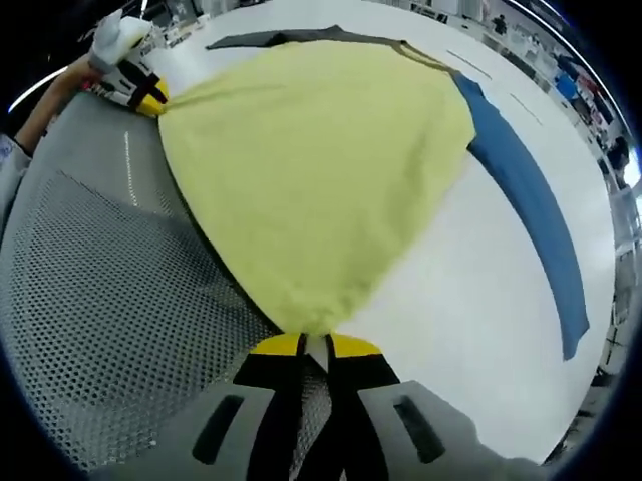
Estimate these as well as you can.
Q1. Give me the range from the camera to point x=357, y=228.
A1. 5.4in

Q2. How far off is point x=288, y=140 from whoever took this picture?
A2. 6.6in

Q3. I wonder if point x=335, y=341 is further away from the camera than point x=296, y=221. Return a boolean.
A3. false

